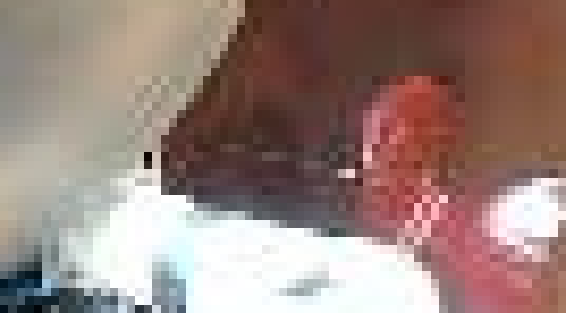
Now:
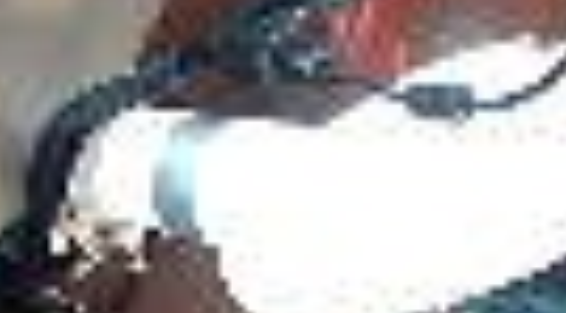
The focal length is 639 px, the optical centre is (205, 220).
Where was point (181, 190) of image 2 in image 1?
[177, 275]
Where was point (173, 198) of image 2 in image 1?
[168, 282]
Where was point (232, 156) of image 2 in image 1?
[228, 242]
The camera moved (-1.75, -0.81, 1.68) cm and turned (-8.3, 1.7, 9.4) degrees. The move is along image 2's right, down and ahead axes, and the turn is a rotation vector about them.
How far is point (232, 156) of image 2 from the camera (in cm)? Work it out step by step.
Same point in image 1: (228, 242)
Lens distortion: small
Without the rotation = (228, 242) rotated by (8.3, -1.7, -9.4) degrees = (205, 147)
Parallax in x = 205 - 232 = -27 px
Pixels from centre = 205 - 205 = 0 px
Depth = (focal length * move right - pixels from centre * move ahead) / parallax = (639 * (-1.75) - 0 * 1.68) / (-27) = (-1118.25 - 0) / (-27) = -1118.25 / (-27) = 41.4 cm
